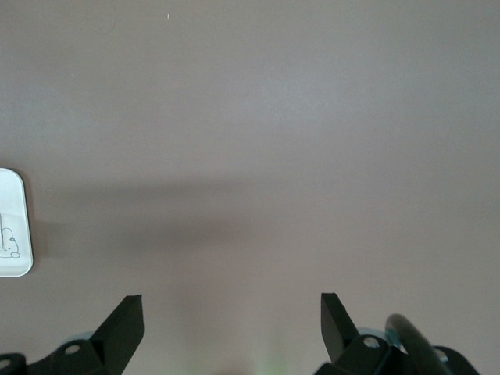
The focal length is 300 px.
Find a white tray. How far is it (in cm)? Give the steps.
Location: (16, 255)
Endpoints: (16, 173), (16, 276)
Span in pixels = 276 - 173 = 103 px
Actual span: about 21.2 cm
Depth = focal length * actual span / span in pixels = 300 * 21.2 / 103 = 61.7 cm
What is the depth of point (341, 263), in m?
0.618
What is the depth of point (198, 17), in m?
0.534
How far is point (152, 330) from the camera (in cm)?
64.5
